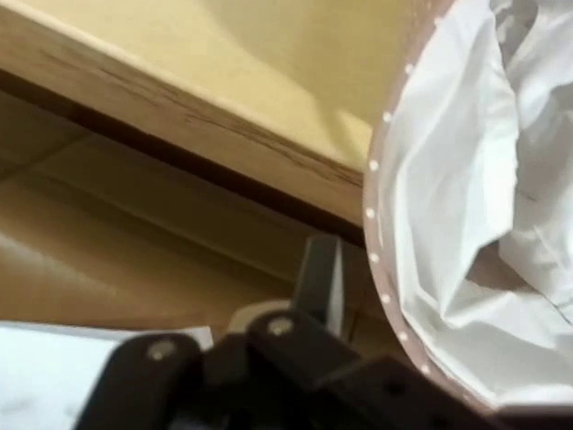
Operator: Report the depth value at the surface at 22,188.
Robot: 1074 millimetres
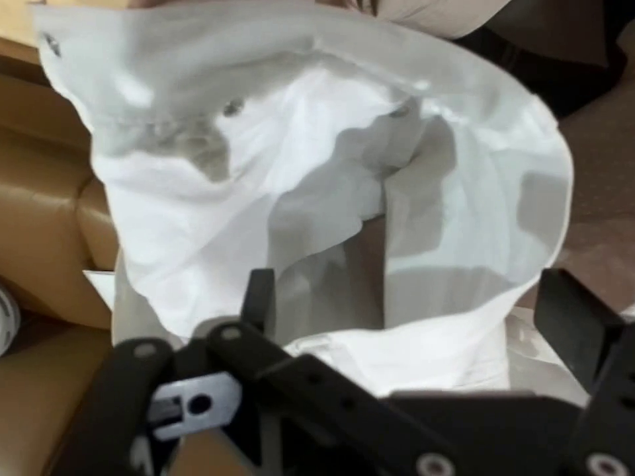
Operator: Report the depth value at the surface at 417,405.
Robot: 94 millimetres
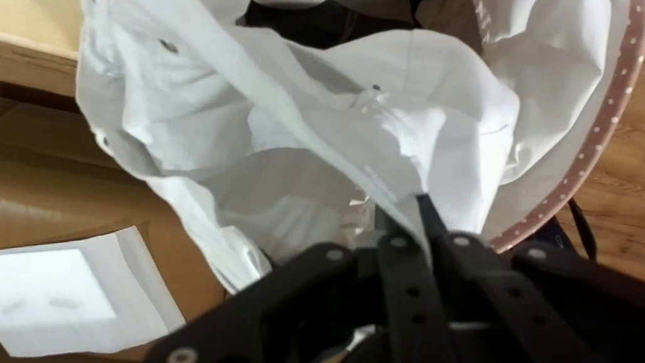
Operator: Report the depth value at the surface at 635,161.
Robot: 1562 millimetres
